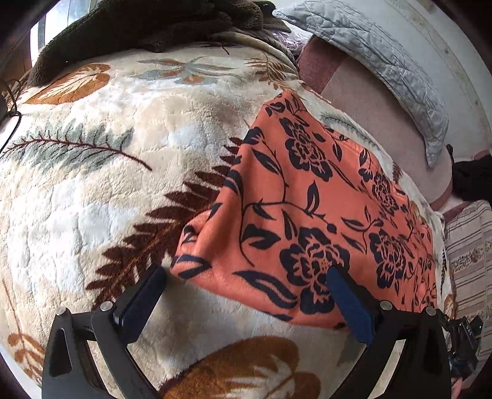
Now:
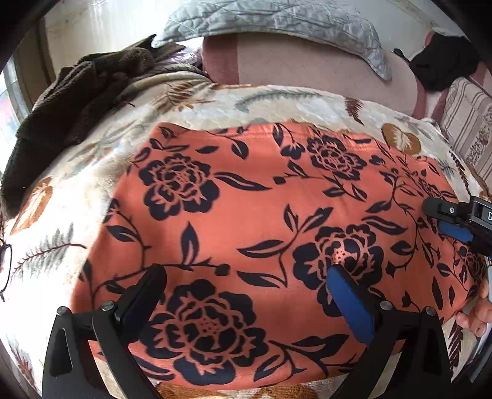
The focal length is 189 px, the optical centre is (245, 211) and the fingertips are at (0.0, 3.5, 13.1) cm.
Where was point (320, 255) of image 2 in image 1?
[381, 243]
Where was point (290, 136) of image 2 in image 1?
[369, 163]
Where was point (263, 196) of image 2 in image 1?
[353, 192]
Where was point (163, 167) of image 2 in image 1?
[295, 130]
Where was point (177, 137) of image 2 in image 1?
[301, 112]
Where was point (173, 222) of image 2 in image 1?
[304, 175]
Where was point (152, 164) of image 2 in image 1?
[287, 120]
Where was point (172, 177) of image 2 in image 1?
[303, 142]
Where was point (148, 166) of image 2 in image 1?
[284, 119]
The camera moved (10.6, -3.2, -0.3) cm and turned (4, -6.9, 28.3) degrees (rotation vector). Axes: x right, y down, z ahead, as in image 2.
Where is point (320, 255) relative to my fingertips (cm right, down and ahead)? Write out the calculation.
In image 1: (381, 243)
Lens distortion: too large to triangulate
Estimated depth: about 12.2 cm
Right of the camera: about 5.2 cm
Down from the camera: about 3.1 cm
Offset = (right, down, depth) - fingertips = (5.2, 3.1, 12.2) - (0.0, 3.5, 13.1) = (5.2, -0.4, -0.9) cm
Would closing now pinch that exact spot? no
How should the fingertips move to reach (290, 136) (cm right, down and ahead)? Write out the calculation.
In image 1: (369, 163)
Lens distortion: too large to triangulate
Estimated depth: about 19.7 cm
Right of the camera: about 5.1 cm
Down from the camera: about -8.4 cm
Offset = (right, down, depth) - fingertips = (5.1, -8.4, 19.7) - (0.0, 3.5, 13.1) = (5.1, -11.9, 6.6) cm
Would closing now pinch that exact spot? no
